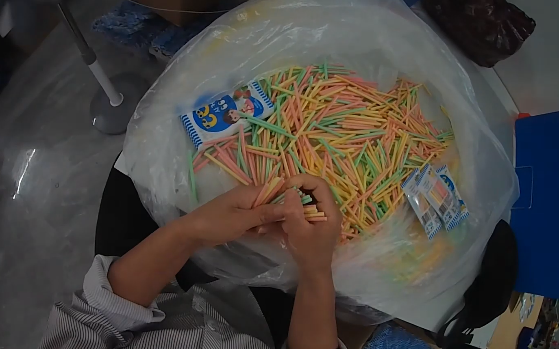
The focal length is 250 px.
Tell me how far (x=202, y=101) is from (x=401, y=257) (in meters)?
0.350

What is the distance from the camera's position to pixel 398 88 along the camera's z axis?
0.389 meters

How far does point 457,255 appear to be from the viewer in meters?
0.348

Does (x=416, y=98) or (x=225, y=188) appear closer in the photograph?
(x=225, y=188)

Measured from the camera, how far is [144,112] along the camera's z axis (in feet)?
0.669

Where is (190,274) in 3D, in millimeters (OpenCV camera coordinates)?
(-167, 181, 414)

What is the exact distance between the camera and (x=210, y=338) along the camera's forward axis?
241mm

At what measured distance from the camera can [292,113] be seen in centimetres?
30.4

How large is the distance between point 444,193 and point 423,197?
0.171 ft

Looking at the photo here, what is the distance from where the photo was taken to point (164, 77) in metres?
0.196

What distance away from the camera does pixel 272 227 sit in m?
0.272

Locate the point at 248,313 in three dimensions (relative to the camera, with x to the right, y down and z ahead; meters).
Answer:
(-0.056, 0.239, 0.382)

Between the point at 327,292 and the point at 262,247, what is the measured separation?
0.303ft

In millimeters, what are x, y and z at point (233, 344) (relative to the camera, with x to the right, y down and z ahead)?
(-60, 208, 253)

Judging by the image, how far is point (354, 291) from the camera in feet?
1.008

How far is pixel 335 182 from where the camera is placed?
319 mm

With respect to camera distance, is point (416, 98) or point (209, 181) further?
point (416, 98)

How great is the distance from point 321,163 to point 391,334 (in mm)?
434

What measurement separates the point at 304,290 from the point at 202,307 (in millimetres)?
163

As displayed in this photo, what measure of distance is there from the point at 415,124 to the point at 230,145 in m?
0.306
